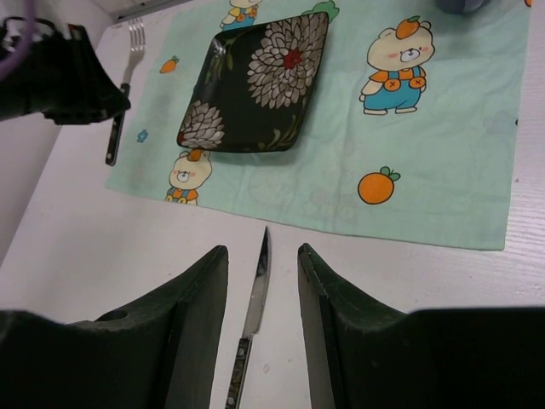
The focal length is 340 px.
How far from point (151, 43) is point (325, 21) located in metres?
0.399

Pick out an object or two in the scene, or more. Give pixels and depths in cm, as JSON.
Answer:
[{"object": "knife", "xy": [247, 341], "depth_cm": 34.4}]

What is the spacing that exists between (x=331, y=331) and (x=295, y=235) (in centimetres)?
29.8

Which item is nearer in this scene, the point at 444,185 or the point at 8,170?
the point at 444,185

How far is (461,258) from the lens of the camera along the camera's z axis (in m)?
0.275

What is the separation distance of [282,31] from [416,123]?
9.03 inches

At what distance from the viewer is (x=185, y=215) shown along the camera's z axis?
0.449 m

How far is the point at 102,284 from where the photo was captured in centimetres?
49.0

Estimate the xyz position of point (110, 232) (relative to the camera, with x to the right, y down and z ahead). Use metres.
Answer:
(-0.254, 0.039, 0.520)

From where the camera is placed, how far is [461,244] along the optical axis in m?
0.278

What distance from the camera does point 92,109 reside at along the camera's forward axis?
1.182 ft

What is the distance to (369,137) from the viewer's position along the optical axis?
34.9cm

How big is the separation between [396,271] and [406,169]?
0.097 meters

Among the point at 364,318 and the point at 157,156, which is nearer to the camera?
the point at 364,318

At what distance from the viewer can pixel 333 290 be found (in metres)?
0.090

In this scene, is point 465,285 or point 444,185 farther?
point 444,185

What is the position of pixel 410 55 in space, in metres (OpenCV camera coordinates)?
(0.145, -0.161, 0.356)

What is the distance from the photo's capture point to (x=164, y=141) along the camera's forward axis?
52.1 cm
